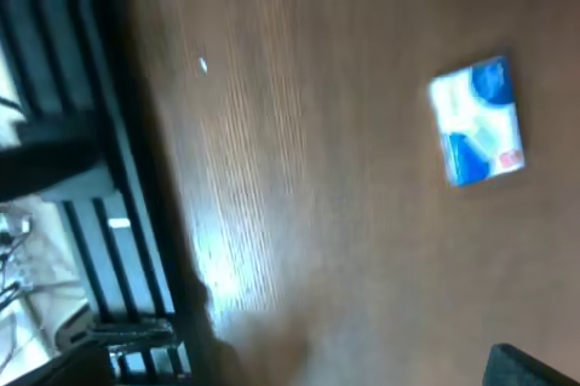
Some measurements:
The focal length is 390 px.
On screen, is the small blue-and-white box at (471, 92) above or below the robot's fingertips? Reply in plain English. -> In the picture, the small blue-and-white box at (471, 92) is above the robot's fingertips.
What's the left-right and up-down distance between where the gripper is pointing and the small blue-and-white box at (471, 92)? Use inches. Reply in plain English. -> Needs 3.0in right and 1.9in up to point at the small blue-and-white box.
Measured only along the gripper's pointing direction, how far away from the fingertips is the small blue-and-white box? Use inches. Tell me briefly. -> The small blue-and-white box: 4.5in.
